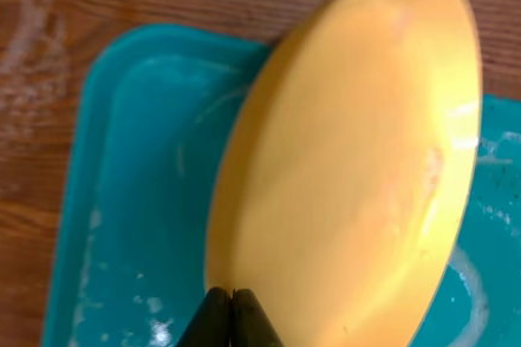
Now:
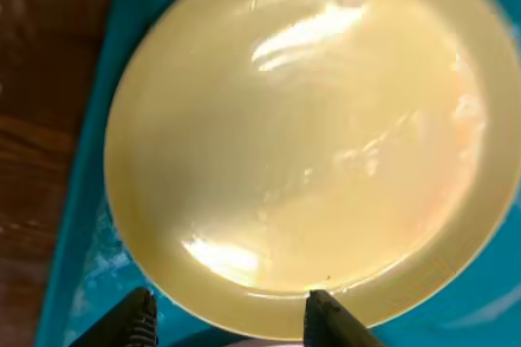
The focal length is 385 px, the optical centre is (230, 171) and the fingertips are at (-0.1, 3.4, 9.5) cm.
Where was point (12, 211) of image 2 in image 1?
[23, 276]
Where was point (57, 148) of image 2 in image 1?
[53, 225]
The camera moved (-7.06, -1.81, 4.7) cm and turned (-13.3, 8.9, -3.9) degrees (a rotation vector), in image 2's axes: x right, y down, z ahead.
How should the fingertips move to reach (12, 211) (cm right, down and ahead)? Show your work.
Same point in image 1: (23, 276)
Lens distortion: small
Without the rotation = (23, 276) rotated by (13.3, -8.9, 3.9) degrees = (-57, 173)
Disparity in x = -57 - 12 = -69 px
Pixels from centre = -57 - 230 = -287 px
Depth = (focal length * move right - pixels from centre * move ahead) / disparity = (385 * (-7.06) - (-287) * 4.7) / (-69) = (-2718.1 - (-1348.9)) / (-69) = -1369.2 / (-69) = 19.8 cm
Right of the camera = (x - centre x) * depth / focal length = (12 - 230) * 19.8 / 385 = -11.2 cm
Down from the camera = (y - centre y) * depth / focal length = (211 - 171) * 19.8 / 385 = 2.1 cm
Offset = (right, down, depth) - fingertips = (-11.2, 2.1, 19.8) - (-0.1, 3.4, 9.5) = (-11.1, -1.3, 10.3) cm
Would the fingertips close on that exact spot? no
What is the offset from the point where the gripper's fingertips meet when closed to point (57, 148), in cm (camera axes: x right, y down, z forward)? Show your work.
Same point in image 1: (53, 225)
Lens distortion: small
Without the rotation = (53, 225) rotated by (13.3, -8.9, 3.9) degrees = (-26, 120)
Disparity in x = -26 - 57 = -83 px
Pixels from centre = -26 - 230 = -256 px
Depth = (focal length * move right - pixels from centre * move ahead) / disparity = (385 * (-7.06) - (-256) * 4.7) / (-83) = (-2718.1 - (-1203.2)) / (-83) = -1514.9 / (-83) = 18.3 cm
Right of the camera = (x - centre x) * depth / focal length = (57 - 230) * 18.3 / 385 = -8.2 cm
Down from the camera = (y - centre y) * depth / focal length = (148 - 171) * 18.3 / 385 = -1.1 cm
Offset = (right, down, depth) - fingertips = (-8.2, -1.1, 18.3) - (-0.1, 3.4, 9.5) = (-8.1, -4.5, 8.8) cm
Would the fingertips close on that exact spot? no
